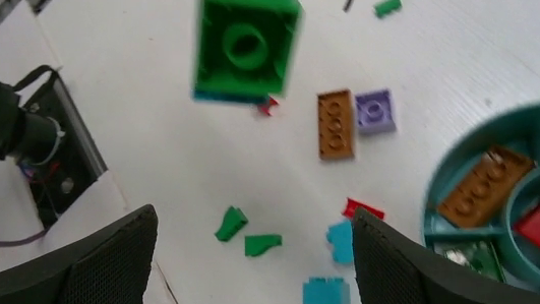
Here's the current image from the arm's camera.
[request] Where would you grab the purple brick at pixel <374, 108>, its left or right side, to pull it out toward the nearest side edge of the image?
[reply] Right
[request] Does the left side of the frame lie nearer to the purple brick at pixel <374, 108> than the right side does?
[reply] No
